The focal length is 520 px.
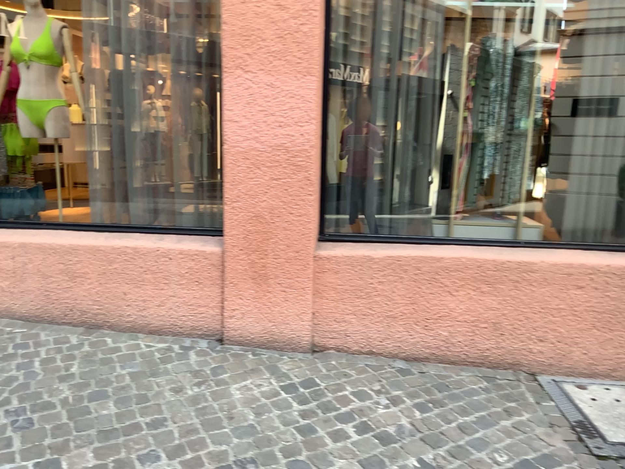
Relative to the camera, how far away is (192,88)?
319 cm

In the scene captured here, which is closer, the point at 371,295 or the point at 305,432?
the point at 305,432

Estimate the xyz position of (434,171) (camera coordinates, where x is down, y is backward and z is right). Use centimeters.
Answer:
(-40, -327, 80)

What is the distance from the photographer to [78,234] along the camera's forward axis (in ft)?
9.98

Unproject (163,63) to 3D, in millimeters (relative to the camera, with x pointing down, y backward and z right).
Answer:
(-1048, -3174, -881)

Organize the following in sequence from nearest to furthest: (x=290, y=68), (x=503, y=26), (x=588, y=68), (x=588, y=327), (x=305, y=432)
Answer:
(x=305, y=432) < (x=290, y=68) < (x=588, y=327) < (x=588, y=68) < (x=503, y=26)

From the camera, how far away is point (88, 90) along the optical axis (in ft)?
10.8

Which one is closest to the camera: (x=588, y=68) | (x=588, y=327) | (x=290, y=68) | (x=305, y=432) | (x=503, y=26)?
(x=305, y=432)

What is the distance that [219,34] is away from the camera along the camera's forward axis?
3111 millimetres

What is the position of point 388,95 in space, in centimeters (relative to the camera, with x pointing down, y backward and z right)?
(-84, -311, 48)

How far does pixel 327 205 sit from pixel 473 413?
58.3 inches

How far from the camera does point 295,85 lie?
265 centimetres

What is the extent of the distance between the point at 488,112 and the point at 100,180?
254cm

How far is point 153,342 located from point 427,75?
222 cm

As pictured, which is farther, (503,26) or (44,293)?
(503,26)

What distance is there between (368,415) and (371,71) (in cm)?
194

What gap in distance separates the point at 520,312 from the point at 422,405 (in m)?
0.82

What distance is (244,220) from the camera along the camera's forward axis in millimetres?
2805

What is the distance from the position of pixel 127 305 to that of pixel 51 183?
149 centimetres

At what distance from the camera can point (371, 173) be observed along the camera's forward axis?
3.18 metres

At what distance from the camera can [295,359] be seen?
9.23 ft

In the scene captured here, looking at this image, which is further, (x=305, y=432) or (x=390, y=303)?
(x=390, y=303)

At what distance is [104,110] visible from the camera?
10.7ft
